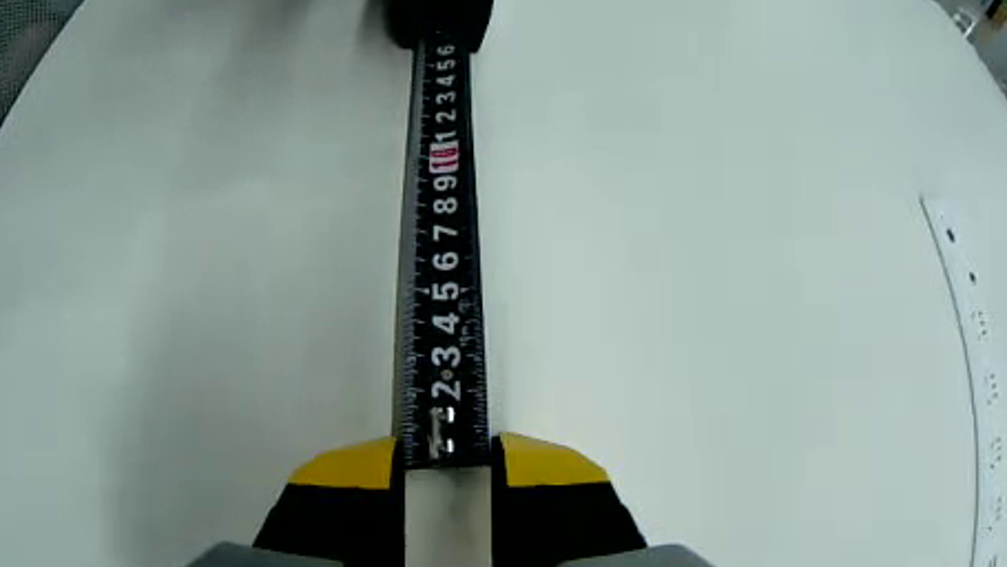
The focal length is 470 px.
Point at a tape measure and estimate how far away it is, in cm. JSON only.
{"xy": [443, 433], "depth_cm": 11.5}
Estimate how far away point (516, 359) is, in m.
0.14
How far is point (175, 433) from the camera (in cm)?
12.0
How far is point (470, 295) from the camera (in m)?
0.14
